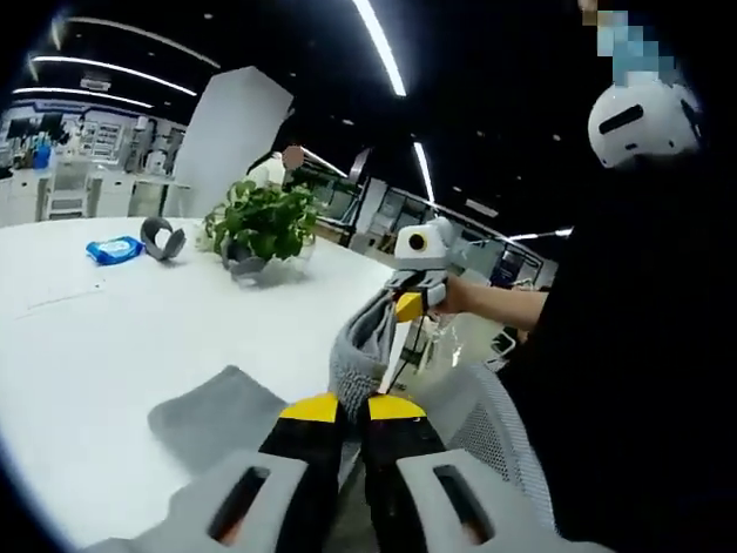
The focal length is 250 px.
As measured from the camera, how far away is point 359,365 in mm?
109

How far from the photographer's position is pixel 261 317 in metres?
0.52

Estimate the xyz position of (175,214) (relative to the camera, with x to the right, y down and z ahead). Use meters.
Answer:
(-2.565, -0.843, 2.494)

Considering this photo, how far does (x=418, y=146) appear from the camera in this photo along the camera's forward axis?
3.93 meters

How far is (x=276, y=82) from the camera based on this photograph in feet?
9.16

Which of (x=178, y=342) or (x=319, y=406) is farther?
(x=178, y=342)

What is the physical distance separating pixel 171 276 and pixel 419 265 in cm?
59.0

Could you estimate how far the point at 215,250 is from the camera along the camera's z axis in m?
0.68

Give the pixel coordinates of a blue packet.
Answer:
[113,249]

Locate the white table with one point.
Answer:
[101, 335]

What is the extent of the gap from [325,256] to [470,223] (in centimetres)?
482.4

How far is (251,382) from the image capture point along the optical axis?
0.33 m

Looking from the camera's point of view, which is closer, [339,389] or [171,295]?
[339,389]

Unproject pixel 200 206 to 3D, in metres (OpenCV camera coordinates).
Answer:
(-2.186, -0.928, 2.600)

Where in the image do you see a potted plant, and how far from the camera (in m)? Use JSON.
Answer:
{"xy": [263, 229], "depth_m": 0.695}

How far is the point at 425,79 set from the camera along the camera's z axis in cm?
212.6

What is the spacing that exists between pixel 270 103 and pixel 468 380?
13.572 ft

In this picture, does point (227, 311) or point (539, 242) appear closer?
point (227, 311)

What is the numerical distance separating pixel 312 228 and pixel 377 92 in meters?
2.99

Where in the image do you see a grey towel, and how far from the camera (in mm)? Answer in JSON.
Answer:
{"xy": [218, 411], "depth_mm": 246}

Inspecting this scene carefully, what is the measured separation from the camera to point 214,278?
58.9 cm
